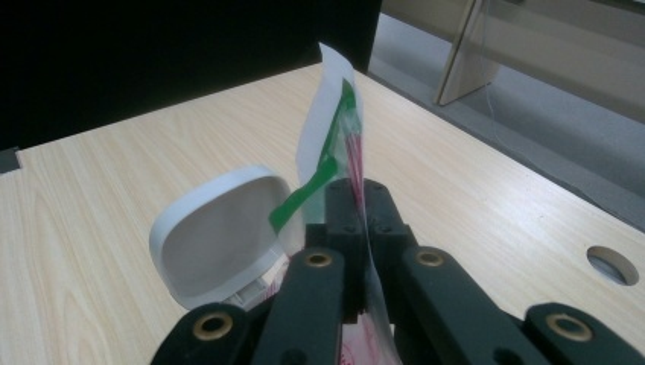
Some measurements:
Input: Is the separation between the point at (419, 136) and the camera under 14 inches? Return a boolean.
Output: false
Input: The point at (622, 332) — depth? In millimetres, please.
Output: 304 millimetres.
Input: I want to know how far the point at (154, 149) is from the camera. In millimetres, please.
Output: 427 millimetres from the camera.
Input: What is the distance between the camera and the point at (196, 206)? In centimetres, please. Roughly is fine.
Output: About 14 centimetres.
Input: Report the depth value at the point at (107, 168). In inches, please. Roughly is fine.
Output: The point at (107, 168) sits about 16 inches away.
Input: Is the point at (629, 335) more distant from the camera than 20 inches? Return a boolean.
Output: false
